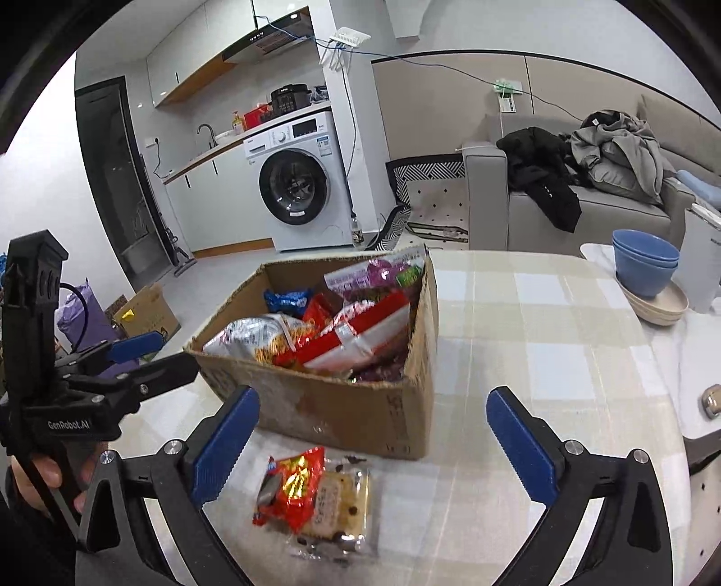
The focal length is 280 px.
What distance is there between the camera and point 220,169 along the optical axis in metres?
1.690

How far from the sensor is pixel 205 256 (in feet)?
7.789

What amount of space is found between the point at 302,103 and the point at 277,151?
1.344ft

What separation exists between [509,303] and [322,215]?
159.6 centimetres

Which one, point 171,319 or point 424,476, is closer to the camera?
point 424,476

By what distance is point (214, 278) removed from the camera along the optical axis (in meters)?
1.873

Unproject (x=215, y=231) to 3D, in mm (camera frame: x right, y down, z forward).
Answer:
(-1431, -720, 2124)

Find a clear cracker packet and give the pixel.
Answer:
(335,501)

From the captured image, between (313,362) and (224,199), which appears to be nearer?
(313,362)

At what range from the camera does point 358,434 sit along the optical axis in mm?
192

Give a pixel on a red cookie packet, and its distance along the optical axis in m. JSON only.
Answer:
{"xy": [293, 487], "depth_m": 0.162}

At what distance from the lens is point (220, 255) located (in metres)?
2.298

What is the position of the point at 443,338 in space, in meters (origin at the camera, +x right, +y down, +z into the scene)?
(0.083, 0.032, 0.322)

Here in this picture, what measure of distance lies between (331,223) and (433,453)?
172.6 centimetres

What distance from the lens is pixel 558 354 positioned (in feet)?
0.860

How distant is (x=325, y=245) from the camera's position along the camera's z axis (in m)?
1.877

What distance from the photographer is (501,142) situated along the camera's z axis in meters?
1.057

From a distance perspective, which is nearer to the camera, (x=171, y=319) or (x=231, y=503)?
(x=231, y=503)

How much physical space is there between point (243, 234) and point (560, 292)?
2.266 m

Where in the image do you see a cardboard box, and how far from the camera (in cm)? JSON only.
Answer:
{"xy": [337, 415], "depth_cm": 18.1}
